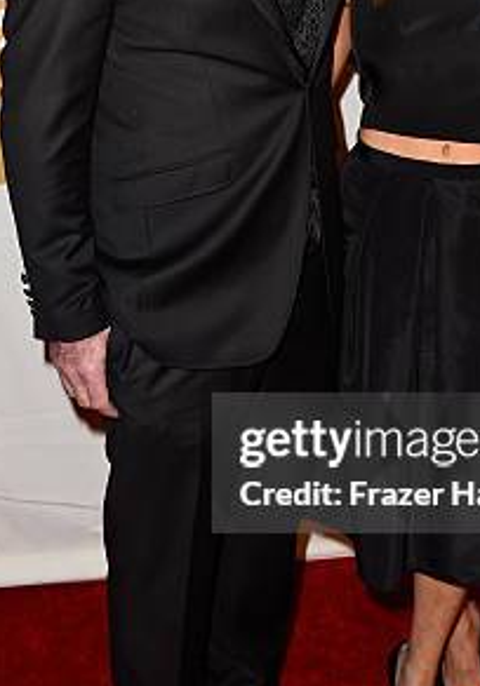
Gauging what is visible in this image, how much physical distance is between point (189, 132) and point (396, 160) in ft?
1.46

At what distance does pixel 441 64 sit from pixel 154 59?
502 mm

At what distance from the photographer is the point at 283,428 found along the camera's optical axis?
223cm

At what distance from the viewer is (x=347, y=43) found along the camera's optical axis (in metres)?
2.22

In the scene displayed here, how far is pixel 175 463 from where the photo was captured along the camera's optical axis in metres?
2.05

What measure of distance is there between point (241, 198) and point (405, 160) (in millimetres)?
368

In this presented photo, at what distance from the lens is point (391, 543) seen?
7.18ft

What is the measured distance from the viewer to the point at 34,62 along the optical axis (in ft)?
5.68

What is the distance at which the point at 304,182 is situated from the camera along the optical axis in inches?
76.0

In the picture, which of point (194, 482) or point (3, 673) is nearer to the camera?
point (194, 482)

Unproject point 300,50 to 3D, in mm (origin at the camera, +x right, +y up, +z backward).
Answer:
(90, 444, -1854)

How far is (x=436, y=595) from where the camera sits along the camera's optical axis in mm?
2346

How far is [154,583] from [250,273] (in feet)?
1.90

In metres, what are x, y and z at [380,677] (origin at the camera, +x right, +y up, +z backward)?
(0.30, -0.70, -2.70)

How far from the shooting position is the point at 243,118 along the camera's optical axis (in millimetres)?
1829

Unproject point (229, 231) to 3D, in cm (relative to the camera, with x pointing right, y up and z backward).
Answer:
(-2, 17, -189)

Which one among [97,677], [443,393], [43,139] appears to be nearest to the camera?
[43,139]

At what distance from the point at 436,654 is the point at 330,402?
0.54 meters

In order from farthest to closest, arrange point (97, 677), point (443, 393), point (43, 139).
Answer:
point (97, 677) > point (443, 393) > point (43, 139)

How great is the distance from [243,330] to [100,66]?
47cm

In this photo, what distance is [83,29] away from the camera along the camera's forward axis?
67.5 inches

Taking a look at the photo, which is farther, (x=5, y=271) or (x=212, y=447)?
(x=5, y=271)
